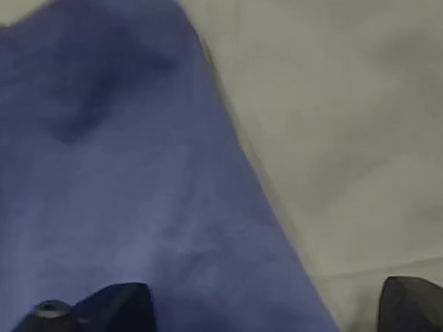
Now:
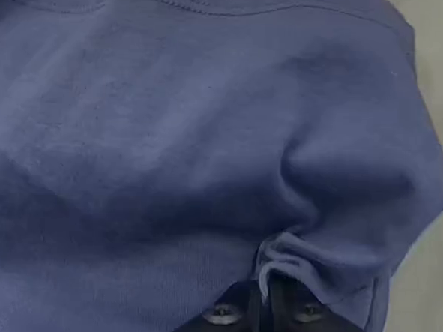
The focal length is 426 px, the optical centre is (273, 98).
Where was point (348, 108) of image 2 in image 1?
out of view
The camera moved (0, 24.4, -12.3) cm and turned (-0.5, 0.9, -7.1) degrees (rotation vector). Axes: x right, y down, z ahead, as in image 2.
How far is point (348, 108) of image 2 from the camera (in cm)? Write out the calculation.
Match in image 1: out of view, so can't triangulate
Depth by eye ≈ 13.4 cm
